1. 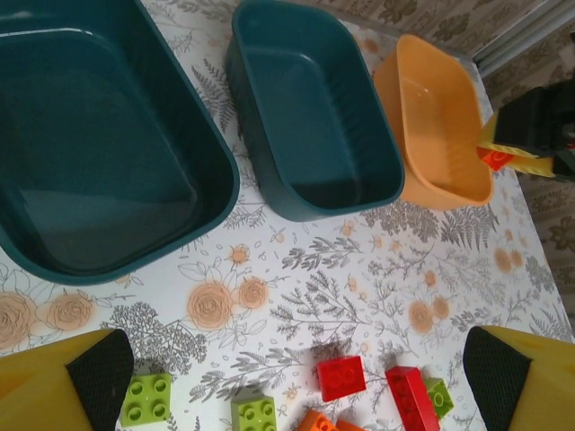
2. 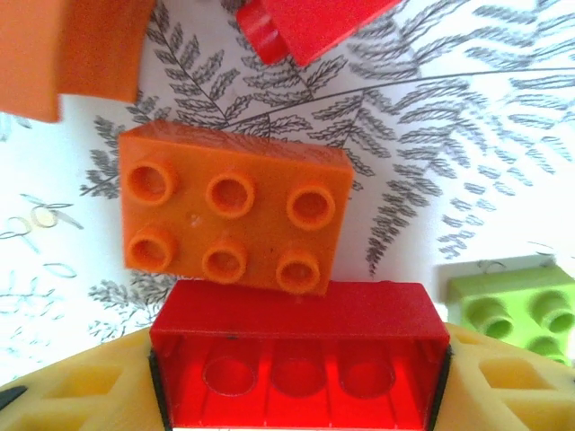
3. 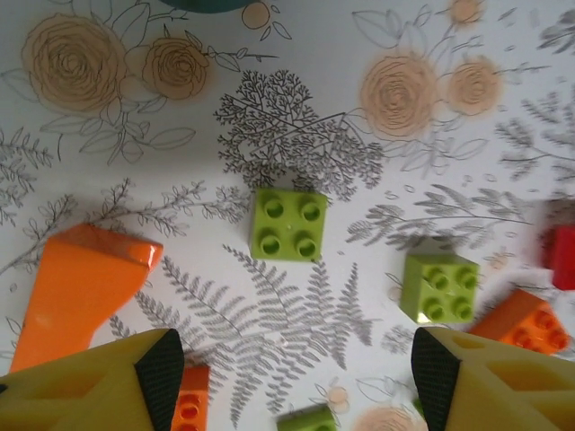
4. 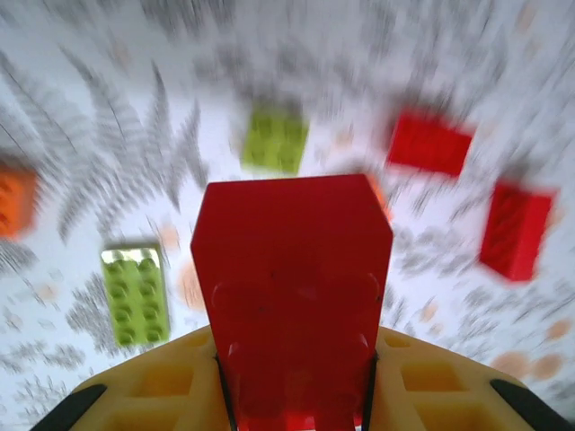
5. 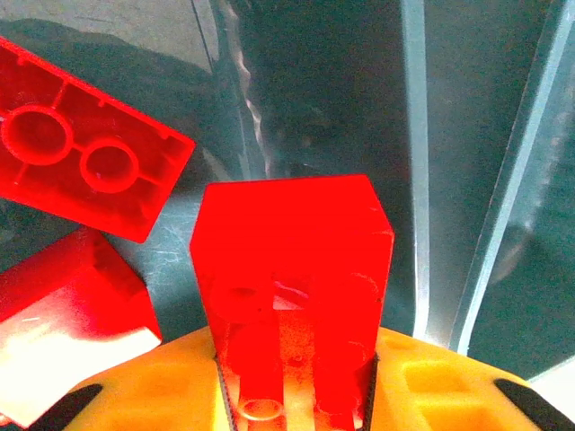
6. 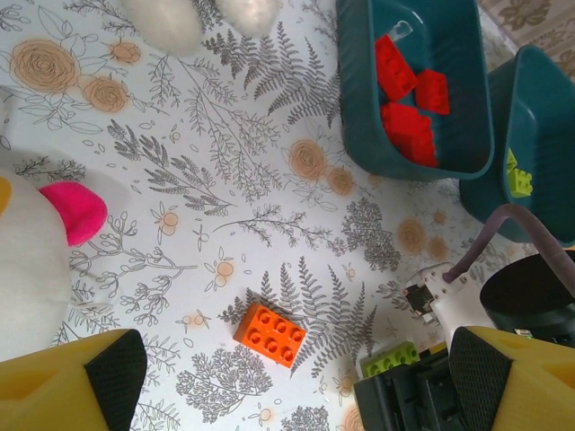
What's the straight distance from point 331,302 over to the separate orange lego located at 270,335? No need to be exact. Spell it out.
Seventy-five millimetres

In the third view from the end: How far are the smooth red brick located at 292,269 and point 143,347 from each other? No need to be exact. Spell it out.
Two hundred thirteen millimetres

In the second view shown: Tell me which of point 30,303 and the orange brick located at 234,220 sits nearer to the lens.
The orange brick located at 234,220

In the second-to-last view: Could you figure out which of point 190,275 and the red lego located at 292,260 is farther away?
Point 190,275

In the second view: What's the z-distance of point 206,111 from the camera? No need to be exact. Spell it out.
Eighty-five millimetres

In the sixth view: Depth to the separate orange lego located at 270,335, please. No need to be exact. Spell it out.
Two hundred seventy-two millimetres

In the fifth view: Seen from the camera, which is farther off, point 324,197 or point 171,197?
Point 171,197

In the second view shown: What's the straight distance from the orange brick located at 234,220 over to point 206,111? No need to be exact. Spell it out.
Twenty-nine millimetres

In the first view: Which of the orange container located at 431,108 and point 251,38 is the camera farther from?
The orange container located at 431,108

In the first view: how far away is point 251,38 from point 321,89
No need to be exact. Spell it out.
One hundred nine millimetres

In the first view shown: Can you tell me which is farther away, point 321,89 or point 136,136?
Point 321,89

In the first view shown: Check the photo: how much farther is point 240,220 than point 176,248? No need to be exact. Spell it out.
One hundred three millimetres

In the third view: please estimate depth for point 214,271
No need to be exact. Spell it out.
One hundred seventy-three millimetres

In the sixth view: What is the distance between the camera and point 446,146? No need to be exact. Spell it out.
Four hundred six millimetres

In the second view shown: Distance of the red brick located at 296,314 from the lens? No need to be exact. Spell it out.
Seventy-nine millimetres

